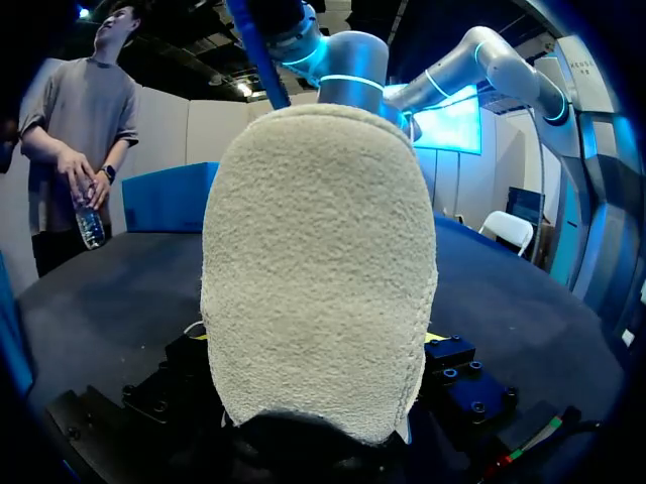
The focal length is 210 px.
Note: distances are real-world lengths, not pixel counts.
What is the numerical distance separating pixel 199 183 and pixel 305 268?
15.88 inches

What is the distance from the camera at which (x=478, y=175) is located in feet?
5.897

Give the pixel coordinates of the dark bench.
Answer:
[525,314]

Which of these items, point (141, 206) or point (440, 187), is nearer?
point (141, 206)

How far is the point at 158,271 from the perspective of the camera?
0.220m

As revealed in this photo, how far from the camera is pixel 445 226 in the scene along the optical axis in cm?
50.5

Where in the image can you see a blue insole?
[260, 55]

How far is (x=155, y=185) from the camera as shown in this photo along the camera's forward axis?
34.9 cm

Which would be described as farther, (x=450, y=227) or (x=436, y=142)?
(x=436, y=142)

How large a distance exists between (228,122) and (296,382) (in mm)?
2921

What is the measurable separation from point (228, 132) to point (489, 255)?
9.306 ft

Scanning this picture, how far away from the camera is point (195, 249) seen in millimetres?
300

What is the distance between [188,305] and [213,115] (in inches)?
108.82

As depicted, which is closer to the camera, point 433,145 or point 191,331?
point 191,331

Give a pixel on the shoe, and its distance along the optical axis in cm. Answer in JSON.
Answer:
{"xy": [318, 273], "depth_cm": 4.5}

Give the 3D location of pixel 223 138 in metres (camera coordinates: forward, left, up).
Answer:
(2.221, 1.216, 1.355)

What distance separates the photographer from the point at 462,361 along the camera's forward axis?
0.056m

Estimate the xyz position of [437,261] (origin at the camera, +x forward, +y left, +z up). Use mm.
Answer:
(284, -173, -22)

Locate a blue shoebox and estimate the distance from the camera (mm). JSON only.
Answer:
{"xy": [167, 197], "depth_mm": 360}

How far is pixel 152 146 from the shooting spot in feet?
4.845

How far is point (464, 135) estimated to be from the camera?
1.295 metres
